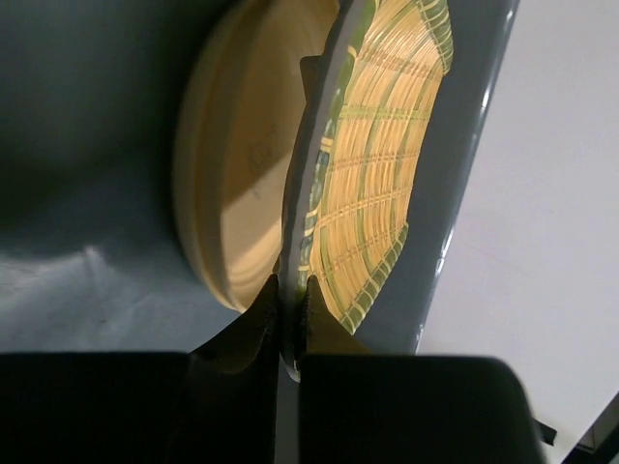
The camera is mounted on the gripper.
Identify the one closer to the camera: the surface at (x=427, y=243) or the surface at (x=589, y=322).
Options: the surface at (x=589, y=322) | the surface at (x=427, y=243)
the surface at (x=427, y=243)
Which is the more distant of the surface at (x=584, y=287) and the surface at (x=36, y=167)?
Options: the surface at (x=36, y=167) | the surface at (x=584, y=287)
the surface at (x=584, y=287)
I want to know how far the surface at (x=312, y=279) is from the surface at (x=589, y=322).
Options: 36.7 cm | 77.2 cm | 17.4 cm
77.2 cm
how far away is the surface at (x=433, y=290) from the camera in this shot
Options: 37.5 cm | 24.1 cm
37.5 cm
